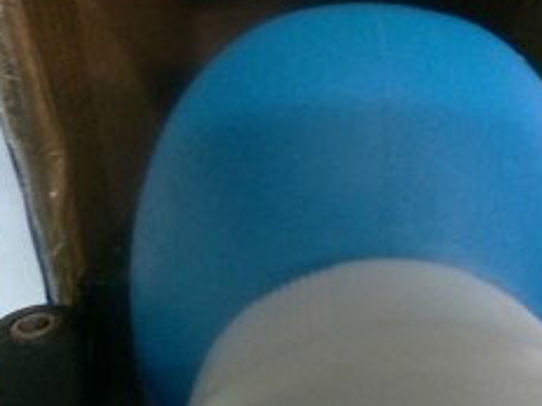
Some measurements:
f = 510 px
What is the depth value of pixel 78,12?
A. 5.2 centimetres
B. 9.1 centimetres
B.

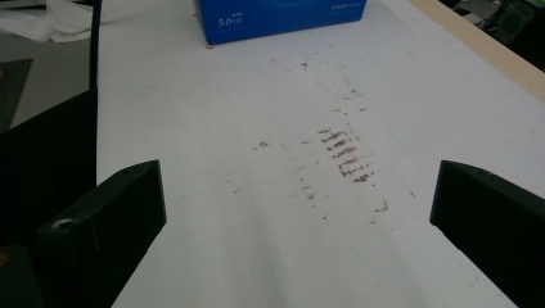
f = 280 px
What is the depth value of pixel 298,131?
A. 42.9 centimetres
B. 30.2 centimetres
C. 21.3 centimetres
B.

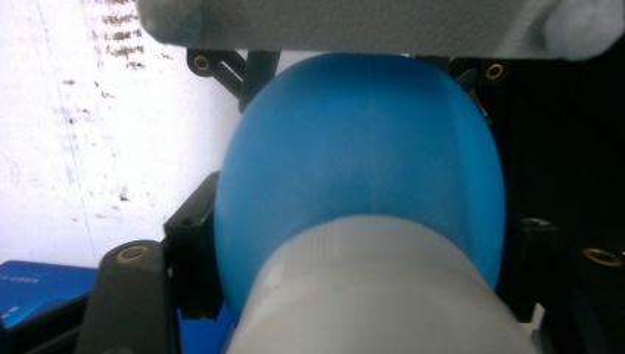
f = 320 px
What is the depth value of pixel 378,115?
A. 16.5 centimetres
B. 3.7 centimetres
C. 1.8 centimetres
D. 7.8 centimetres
D.

